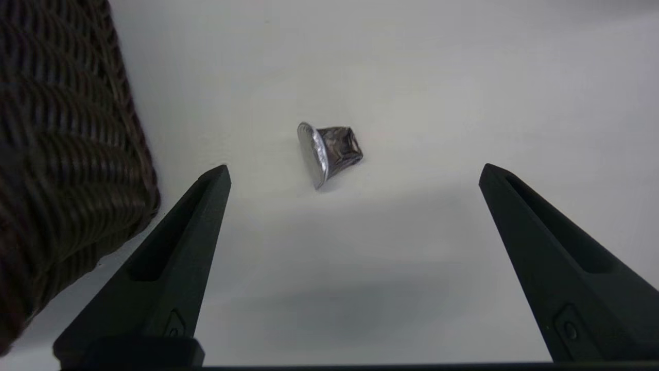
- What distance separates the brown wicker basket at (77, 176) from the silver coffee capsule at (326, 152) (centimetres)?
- That's roughly 10.5 cm.
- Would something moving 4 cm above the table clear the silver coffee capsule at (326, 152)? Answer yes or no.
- Yes.
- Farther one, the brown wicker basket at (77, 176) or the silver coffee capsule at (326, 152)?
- It's the silver coffee capsule.
